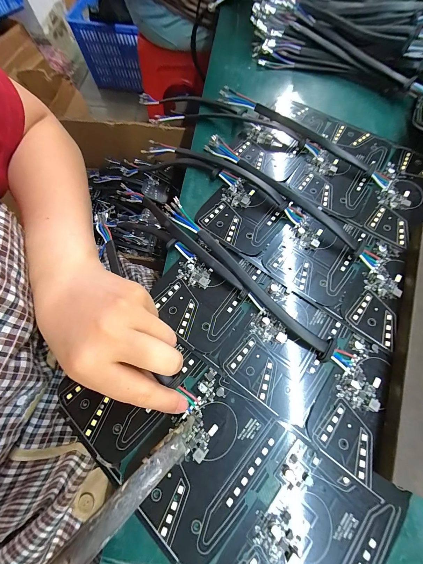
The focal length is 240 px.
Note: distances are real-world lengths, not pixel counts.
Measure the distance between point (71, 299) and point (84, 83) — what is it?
1664 mm

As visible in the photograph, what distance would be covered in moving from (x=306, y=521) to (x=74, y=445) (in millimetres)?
188

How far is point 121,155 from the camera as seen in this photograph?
0.652 metres

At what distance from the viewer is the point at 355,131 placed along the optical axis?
283mm

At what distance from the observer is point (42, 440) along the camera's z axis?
197 millimetres

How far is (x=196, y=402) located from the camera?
0.184 meters

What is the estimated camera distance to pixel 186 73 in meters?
0.815

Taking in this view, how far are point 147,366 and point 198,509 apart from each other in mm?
102

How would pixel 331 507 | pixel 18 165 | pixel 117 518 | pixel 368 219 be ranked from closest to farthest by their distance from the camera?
pixel 117 518 → pixel 331 507 → pixel 18 165 → pixel 368 219

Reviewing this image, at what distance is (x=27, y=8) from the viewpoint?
1145 mm

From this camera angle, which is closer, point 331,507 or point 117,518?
point 117,518

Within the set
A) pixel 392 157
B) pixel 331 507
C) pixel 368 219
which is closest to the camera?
pixel 331 507

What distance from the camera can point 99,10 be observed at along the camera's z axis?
39.21 inches

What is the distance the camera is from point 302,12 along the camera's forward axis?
0.316 meters

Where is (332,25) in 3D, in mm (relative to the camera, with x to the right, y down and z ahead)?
(161, -339, 306)

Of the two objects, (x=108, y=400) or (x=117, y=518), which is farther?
(x=108, y=400)

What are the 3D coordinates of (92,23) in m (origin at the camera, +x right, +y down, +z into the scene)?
(-0.505, -1.103, 1.011)

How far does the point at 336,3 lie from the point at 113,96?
132.6 cm

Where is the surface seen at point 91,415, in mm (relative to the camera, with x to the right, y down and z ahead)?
(-89, 99, 183)

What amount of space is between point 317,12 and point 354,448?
50.4 cm

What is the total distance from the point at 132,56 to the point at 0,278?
4.713ft

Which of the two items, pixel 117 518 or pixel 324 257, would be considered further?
pixel 324 257

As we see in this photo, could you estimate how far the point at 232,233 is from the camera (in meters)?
0.232
